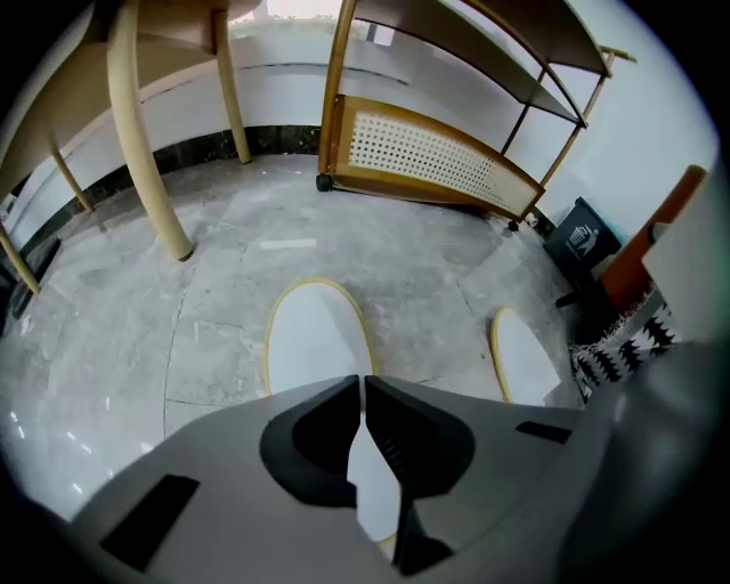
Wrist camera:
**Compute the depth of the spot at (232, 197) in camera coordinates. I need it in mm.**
290 millimetres

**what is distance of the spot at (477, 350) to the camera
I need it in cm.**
21.0 centimetres

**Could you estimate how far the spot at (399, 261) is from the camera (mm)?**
270 millimetres

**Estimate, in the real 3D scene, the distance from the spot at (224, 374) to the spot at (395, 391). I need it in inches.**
6.7 inches

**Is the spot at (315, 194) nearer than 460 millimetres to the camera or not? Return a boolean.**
true

